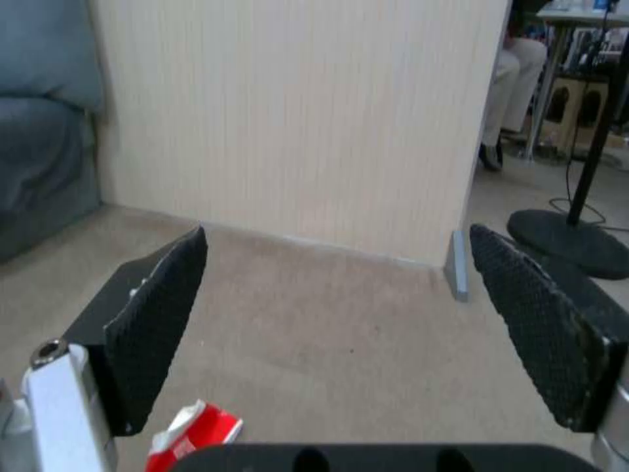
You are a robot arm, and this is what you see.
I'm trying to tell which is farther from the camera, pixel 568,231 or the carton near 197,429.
pixel 568,231
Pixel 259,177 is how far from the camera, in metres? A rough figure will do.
1.03
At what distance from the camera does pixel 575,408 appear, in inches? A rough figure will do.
3
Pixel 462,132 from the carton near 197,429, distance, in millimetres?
846
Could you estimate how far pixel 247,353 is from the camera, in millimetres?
689
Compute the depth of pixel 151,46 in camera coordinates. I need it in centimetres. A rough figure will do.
95
